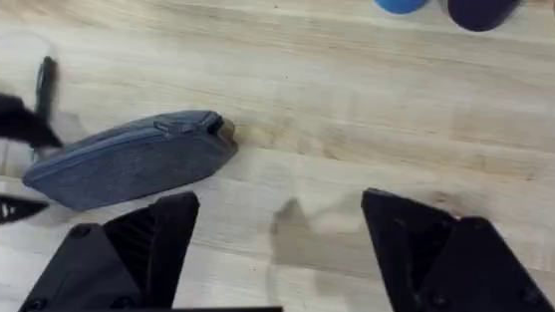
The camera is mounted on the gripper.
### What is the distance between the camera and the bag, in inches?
About 16.0 inches.

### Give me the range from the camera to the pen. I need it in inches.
About 19.7 inches.

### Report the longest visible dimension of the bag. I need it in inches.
About 9.4 inches.

